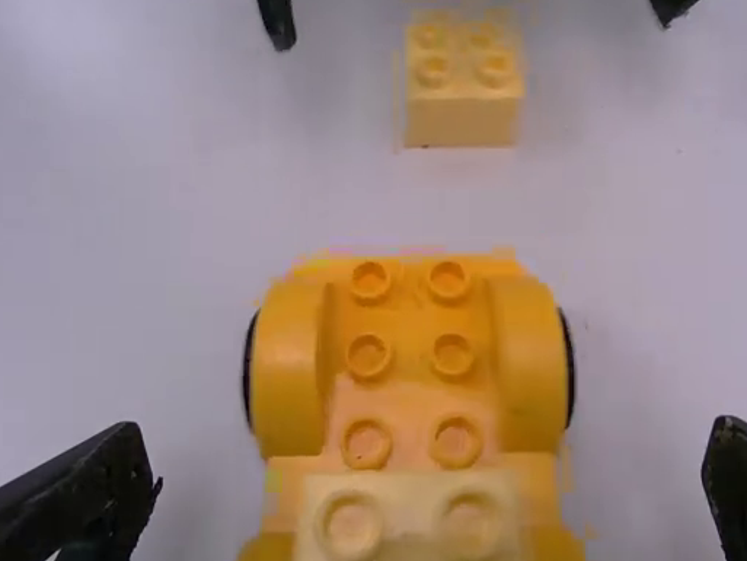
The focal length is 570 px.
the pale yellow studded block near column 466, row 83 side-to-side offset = Right by 0.01 meters
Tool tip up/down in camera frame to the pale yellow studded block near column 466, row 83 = Up
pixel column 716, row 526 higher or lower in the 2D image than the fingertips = Lower
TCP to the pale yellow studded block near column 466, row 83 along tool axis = 0.09 meters
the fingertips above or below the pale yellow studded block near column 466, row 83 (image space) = Below
